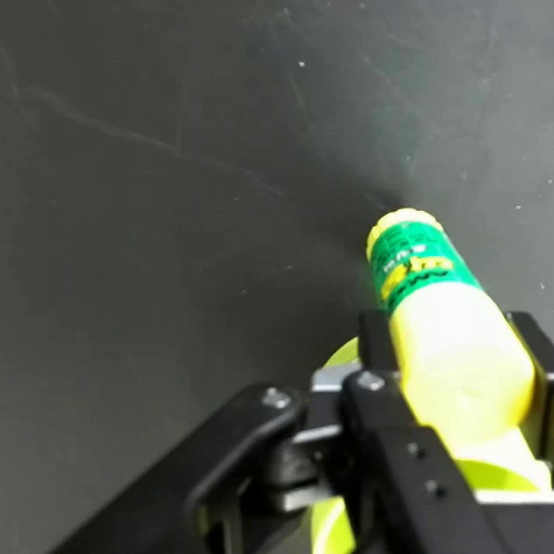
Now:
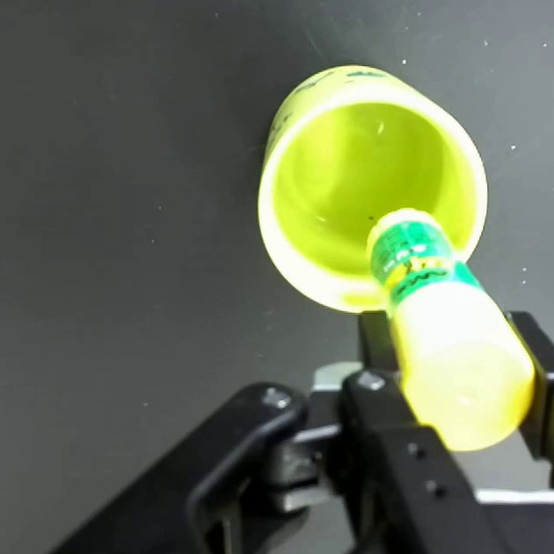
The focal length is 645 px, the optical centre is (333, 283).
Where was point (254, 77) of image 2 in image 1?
[289, 346]
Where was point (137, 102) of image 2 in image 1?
[165, 382]
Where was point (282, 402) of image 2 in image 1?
on the gripper
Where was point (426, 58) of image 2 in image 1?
hidden
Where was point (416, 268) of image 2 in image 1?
moved
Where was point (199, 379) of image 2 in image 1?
out of view
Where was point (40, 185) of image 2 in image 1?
[68, 469]
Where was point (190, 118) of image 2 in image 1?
[223, 391]
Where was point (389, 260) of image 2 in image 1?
moved
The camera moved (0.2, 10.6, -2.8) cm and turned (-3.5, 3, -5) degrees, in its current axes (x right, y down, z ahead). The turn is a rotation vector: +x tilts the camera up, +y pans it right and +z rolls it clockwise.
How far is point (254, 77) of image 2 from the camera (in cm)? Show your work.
Match in image 1: (289, 346)
Lens distortion: small
Corrected for the turn = (289, 346) rotated by (3.5, -3, 5) degrees = (252, 301)
Shift in y = 301 - 77 = 224 px
Pixels from centre = 301 - 283 = 18 px
Depth = (focal length * move down - pixels from centre * move ahead) / shift = (645 * 10.6 - 18 * (-2.8)) / 224 = (6837 - (-50.4)) / 224 = 6887.4 / 224 = 30.7 cm
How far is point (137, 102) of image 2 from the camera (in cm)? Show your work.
Match in image 1: (165, 382)
Lens distortion: small
Corrected for the turn = (165, 382) rotated by (3.5, -3, 5) degrees = (123, 327)
Shift in y = 327 - 102 = 225 px
Pixels from centre = 327 - 283 = 44 px
Depth = (focal length * move down - pixels from centre * move ahead) / shift = (645 * 10.6 - 44 * (-2.8)) / 225 = (6837 - (-123.2)) / 225 = 6960.2 / 225 = 30.9 cm
